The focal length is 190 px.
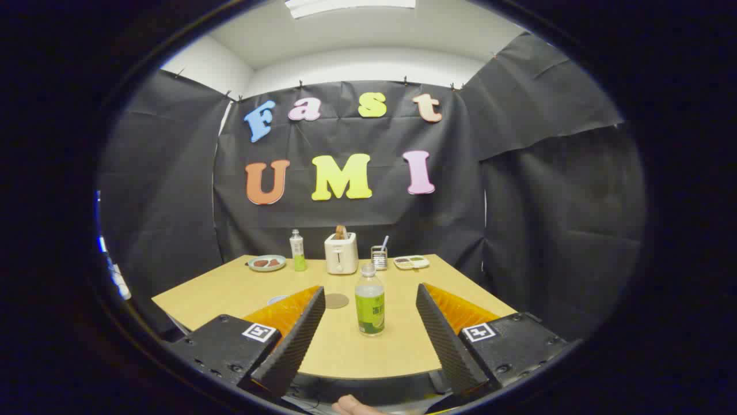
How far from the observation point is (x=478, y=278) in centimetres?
104.2

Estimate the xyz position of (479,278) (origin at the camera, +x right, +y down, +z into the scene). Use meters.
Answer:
(0.730, 0.532, 1.043)

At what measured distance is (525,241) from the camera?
707 millimetres

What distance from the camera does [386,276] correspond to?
696 mm

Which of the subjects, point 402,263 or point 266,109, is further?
point 266,109

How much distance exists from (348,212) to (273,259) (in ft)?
1.69

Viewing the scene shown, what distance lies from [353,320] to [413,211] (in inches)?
30.90

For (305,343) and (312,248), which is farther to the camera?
(312,248)

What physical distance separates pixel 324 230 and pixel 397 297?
0.64 meters

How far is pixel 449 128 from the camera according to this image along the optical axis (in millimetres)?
1059

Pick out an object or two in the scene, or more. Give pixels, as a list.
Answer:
- bright ceiling light panel (350, 2)
- white room wall (368, 66)

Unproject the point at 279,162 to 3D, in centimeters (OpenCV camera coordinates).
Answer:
(-58.4, -34.4, 101.0)

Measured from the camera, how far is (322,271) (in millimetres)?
778

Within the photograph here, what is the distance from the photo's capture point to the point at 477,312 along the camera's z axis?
8.9 cm

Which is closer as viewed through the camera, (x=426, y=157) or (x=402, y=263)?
(x=402, y=263)

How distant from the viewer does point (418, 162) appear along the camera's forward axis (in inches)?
41.94

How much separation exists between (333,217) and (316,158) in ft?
1.37

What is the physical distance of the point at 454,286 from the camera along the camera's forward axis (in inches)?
21.29
